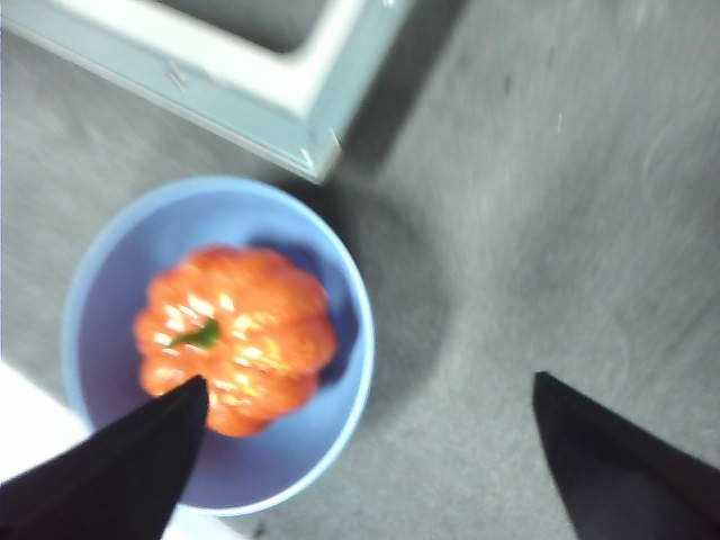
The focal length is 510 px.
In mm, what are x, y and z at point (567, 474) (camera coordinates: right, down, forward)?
(40, 42, 104)

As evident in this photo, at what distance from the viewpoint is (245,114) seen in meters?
0.227

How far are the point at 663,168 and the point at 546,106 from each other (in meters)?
0.057

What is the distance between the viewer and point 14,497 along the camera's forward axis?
0.073 meters

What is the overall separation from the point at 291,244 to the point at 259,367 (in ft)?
0.229

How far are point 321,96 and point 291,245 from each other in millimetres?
71

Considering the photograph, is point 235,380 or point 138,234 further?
point 138,234

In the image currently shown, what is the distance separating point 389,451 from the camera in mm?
241

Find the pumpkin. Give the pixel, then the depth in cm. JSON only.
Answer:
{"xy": [237, 339], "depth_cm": 19.9}

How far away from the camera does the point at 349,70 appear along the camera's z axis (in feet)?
0.714

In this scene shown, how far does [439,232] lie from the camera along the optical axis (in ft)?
0.794

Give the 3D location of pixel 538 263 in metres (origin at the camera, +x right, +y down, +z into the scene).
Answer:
(0.077, -0.002, 0.231)

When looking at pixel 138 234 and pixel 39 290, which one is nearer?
pixel 138 234

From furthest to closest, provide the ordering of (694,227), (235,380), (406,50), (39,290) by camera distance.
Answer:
(39,290)
(406,50)
(694,227)
(235,380)

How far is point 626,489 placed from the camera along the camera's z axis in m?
0.085

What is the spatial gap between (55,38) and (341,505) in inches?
10.78

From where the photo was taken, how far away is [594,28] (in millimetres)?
233

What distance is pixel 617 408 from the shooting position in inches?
8.68
